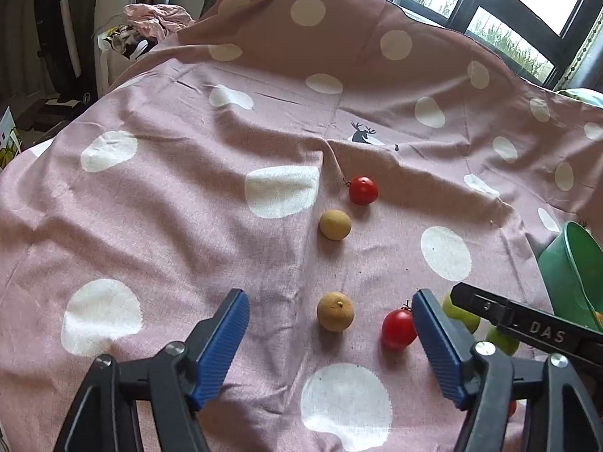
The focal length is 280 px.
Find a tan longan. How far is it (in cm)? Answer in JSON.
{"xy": [335, 311], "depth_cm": 17.3}
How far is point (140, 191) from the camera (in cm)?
19.3
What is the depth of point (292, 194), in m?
0.22
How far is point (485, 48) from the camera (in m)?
0.48
